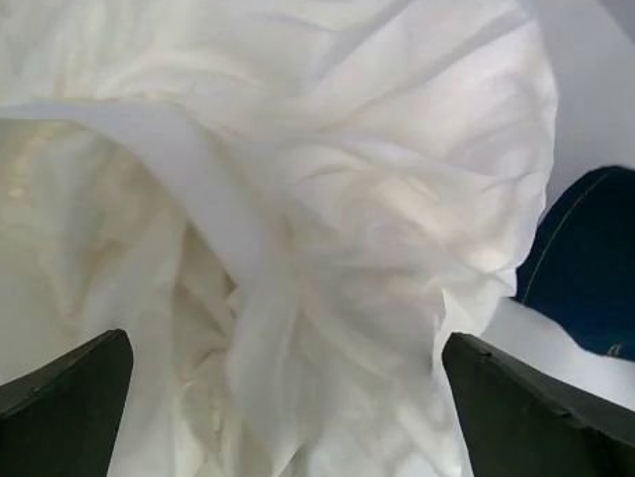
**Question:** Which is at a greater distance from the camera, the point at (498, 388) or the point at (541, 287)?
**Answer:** the point at (541, 287)

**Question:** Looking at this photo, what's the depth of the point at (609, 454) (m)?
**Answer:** 0.074 meters

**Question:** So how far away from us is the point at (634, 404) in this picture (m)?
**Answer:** 0.555 meters

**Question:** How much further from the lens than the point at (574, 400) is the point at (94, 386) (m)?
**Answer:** 0.021 meters

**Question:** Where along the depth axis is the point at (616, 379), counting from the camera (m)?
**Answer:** 0.543 meters

